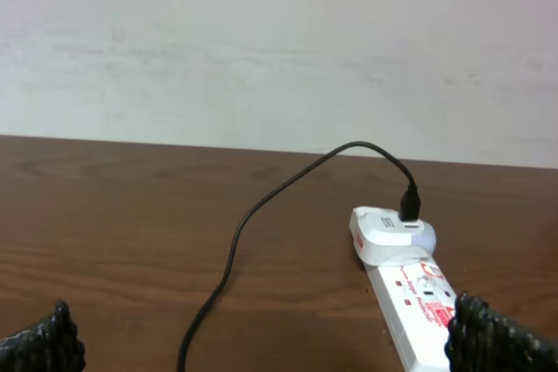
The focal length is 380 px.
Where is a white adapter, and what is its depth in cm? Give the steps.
Location: (394, 243)
Edge pixels: (380, 306), (445, 279)
Apparent span = √((445 - 380)² + (306 - 279)²) = 70 px
True span ≈ 6.2 cm
Distance from the camera = focal length · true span / apparent span = 380 · 6.2 / 70 = 33.7 cm
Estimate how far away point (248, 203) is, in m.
0.466
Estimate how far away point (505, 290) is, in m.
0.357
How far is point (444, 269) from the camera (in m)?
0.379
